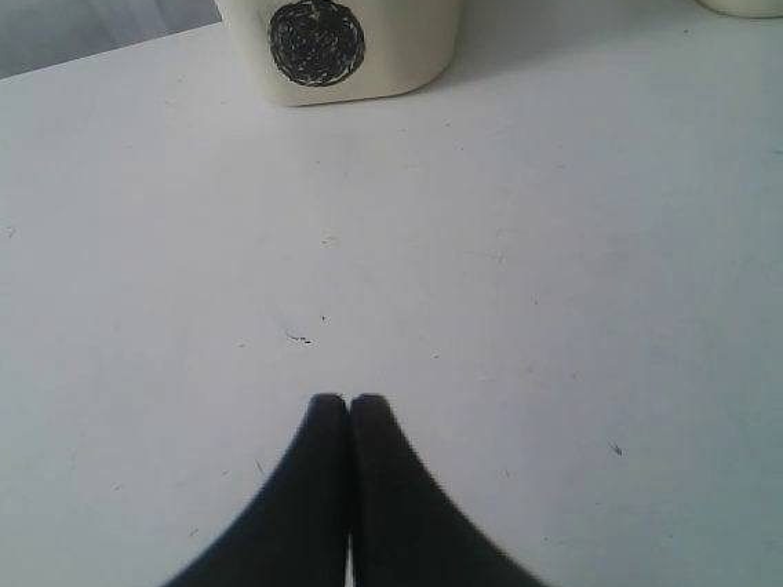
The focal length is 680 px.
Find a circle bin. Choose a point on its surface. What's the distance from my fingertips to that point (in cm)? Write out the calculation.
Where the fingertips would meet: pixel (348, 443), depth ≈ 12.0 cm
Circle bin: pixel (328, 32), depth ≈ 45.1 cm
Ahead = object depth - fingertip depth = 45.1 - 12.0 = 33.1 cm
Right of the fingertips ≈ -0.9 cm
Down from the fingertips ≈ -18.5 cm
Straight-line distance = sqrt(ahead^2 + right^2 + down^2) = sqrt(33.1^2 + (-0.9)^2 + (-18.5)^2) = 37.9 cm
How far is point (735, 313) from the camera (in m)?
0.281
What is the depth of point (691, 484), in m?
0.232
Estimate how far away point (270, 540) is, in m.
0.073
